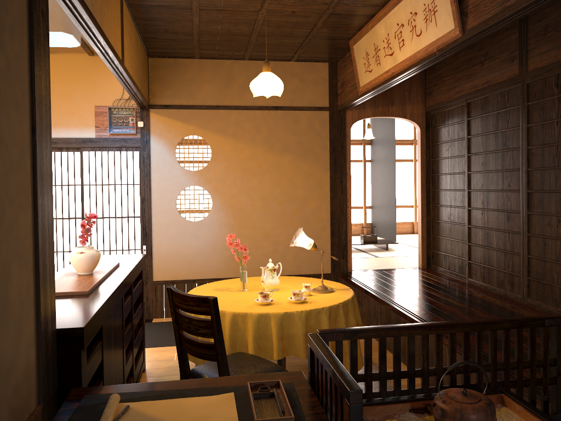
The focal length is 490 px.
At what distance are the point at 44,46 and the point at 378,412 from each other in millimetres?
1829

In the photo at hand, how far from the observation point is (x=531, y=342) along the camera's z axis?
6.90 ft

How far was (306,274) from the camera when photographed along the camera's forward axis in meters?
5.96

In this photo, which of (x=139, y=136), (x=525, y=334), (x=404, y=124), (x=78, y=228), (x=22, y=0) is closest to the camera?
(x=22, y=0)

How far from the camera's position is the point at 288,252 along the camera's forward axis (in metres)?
5.92

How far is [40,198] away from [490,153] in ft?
14.1

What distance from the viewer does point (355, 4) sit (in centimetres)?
409

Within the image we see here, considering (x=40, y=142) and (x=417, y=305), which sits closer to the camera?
(x=40, y=142)

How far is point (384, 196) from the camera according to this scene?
32.0 ft

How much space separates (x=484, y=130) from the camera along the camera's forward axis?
4.95 meters

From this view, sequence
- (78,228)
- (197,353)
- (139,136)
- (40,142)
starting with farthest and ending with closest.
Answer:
1. (78,228)
2. (139,136)
3. (197,353)
4. (40,142)

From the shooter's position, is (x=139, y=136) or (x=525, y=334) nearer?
(x=525, y=334)

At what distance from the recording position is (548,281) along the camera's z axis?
4066 mm

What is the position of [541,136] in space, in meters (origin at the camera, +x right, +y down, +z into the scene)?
(2.22, -0.51, 4.12)

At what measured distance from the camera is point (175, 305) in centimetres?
275

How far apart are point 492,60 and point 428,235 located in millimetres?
2352

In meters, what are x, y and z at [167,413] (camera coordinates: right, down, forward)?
(-0.37, 0.71, 1.60)

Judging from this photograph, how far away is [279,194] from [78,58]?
109 inches

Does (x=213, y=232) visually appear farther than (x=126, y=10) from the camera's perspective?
Yes

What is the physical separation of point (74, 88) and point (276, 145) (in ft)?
7.85

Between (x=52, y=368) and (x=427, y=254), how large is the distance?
16.9 feet

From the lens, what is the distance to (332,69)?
596 centimetres

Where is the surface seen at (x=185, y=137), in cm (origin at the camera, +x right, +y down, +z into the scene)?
(-321, -199, 1650)
